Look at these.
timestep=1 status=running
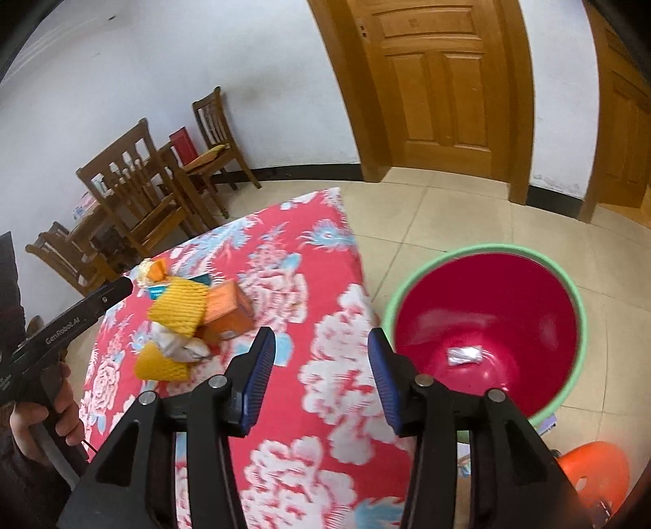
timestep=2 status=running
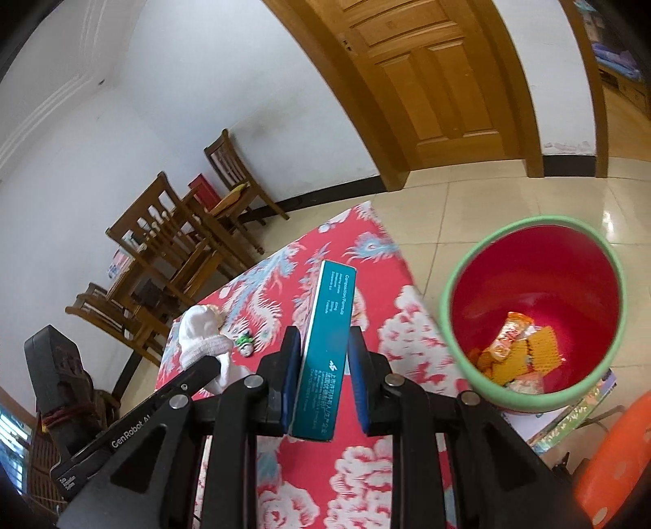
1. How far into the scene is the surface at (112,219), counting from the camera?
Somewhere near 183.3 centimetres.
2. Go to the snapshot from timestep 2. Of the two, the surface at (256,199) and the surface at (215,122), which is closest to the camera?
The surface at (215,122), I think.
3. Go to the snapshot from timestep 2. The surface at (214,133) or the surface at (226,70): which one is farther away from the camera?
I'd go with the surface at (214,133).
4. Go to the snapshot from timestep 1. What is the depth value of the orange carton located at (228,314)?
Approximately 25.1 centimetres.
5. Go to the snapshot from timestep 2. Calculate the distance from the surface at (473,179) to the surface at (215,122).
It's about 189.4 centimetres.
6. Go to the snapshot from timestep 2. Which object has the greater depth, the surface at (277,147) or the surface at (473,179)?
The surface at (277,147).
